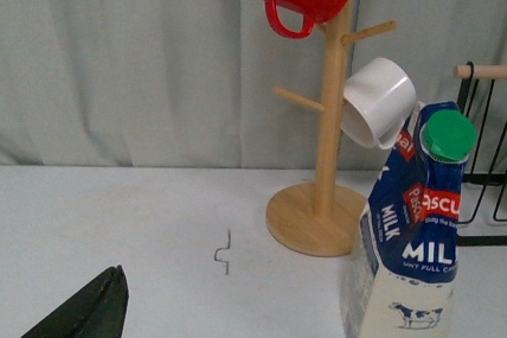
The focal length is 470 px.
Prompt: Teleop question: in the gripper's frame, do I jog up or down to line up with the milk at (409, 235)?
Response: down

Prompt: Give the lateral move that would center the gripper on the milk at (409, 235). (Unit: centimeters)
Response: 8.0cm to the right

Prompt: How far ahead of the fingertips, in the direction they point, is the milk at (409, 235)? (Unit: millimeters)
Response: 163mm

